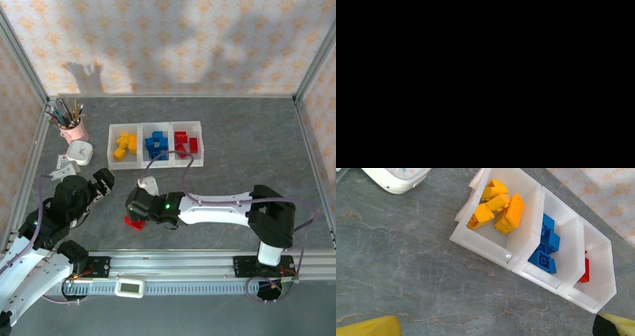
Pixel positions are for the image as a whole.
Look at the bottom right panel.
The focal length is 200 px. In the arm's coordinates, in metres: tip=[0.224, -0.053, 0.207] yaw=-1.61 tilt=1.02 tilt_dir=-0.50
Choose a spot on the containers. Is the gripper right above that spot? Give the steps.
Containers: at (494, 248)
Going straight down, the gripper lands at: (405, 333)
Gap right in the picture ≈ 0.108 m
Gap up in the picture ≈ 0.127 m
Picture right, in the arm's axes = (cos(yaw), sin(yaw)) = (cos(-1.61), sin(-1.61)) = (-0.039, -0.999)
Picture up, in the arm's axes = (-sin(yaw), cos(yaw)) = (0.999, -0.039)
Move = gap right * picture right + gap up * picture up = 0.108 * (-0.039, -0.999) + 0.127 * (0.999, -0.039) = (0.123, -0.113) m
New position = tip + move = (0.224, -0.053) + (0.123, -0.113) = (0.347, -0.166) m
Length of the move = sqrt(0.123^2 + (-0.113)^2) = 0.167 m
Lined up (within 0.02 m)? 0.167 >= 0.02, so no
